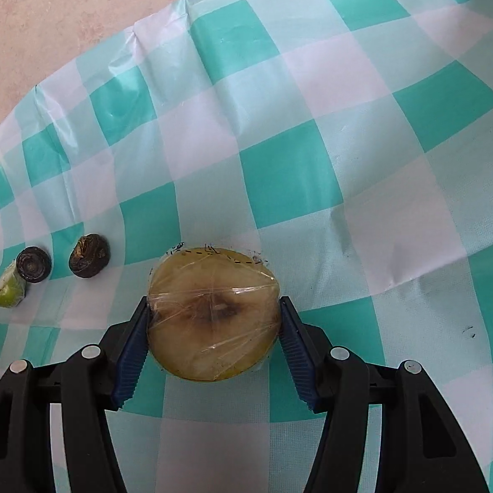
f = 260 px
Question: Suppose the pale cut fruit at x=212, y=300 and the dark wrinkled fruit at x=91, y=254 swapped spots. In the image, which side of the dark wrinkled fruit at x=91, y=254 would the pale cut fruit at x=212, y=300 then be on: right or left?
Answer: left

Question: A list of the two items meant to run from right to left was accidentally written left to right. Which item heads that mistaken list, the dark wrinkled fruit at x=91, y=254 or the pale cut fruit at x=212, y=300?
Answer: the dark wrinkled fruit

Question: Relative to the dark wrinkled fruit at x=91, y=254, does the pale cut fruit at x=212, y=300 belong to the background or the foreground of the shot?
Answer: the foreground

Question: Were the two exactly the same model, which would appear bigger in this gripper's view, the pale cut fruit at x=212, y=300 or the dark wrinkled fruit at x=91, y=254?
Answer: the pale cut fruit

